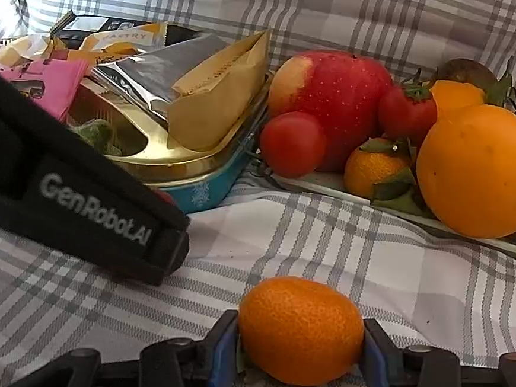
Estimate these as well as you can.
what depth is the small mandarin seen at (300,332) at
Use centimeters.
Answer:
~12.2 cm
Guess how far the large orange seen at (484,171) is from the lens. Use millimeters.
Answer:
~193 mm
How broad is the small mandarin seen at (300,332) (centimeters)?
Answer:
~3.7 cm
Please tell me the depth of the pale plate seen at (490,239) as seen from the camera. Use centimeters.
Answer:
~21.9 cm
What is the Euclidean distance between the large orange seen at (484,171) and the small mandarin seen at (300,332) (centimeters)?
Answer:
~12.3 cm
